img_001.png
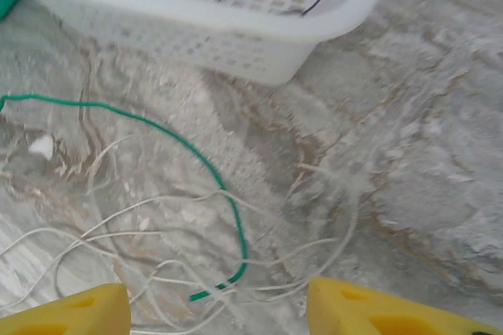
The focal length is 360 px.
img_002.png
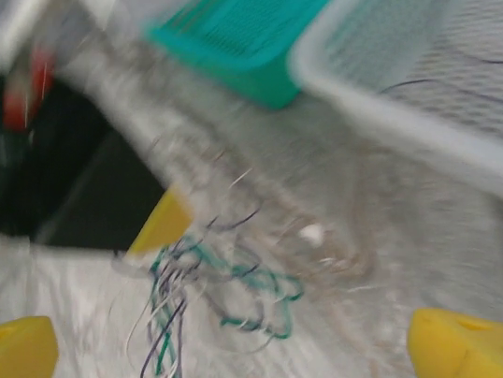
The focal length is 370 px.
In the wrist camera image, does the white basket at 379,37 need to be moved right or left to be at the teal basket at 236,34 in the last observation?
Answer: Left
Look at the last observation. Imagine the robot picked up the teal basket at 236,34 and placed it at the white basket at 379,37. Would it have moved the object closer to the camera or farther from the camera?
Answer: Closer
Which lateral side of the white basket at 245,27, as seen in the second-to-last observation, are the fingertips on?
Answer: Left
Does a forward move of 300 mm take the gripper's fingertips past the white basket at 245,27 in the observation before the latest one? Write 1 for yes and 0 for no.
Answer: 1
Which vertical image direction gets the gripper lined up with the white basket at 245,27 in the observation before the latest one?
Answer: Up
